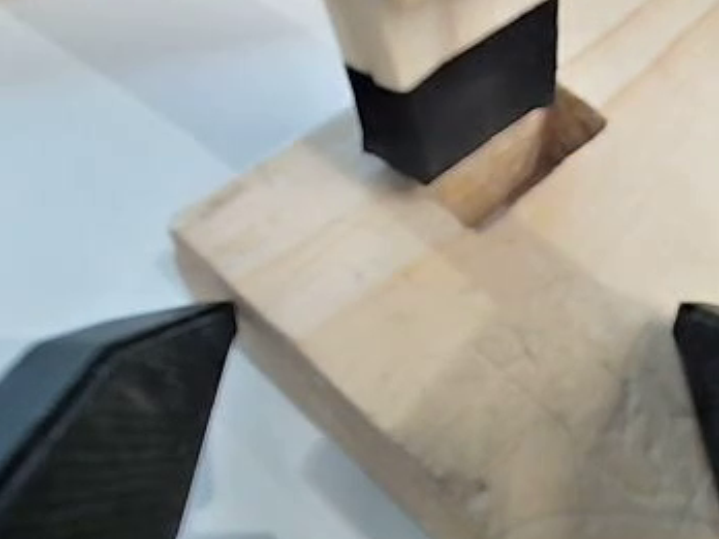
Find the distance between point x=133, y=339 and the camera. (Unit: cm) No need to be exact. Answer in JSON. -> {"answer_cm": 8}
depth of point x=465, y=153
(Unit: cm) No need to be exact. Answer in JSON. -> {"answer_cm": 11}
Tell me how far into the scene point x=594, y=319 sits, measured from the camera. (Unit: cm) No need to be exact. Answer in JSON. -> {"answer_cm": 10}
